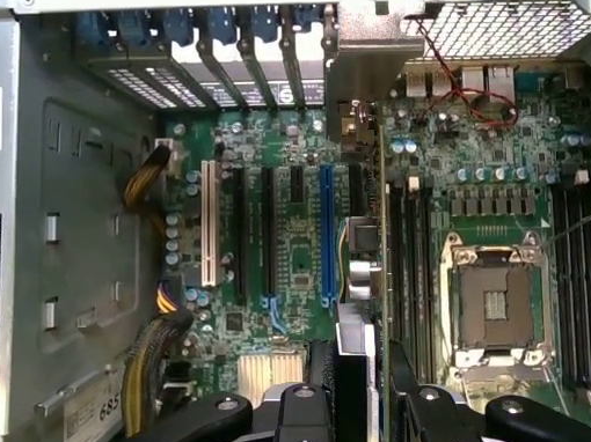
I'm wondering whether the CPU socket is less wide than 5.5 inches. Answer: yes
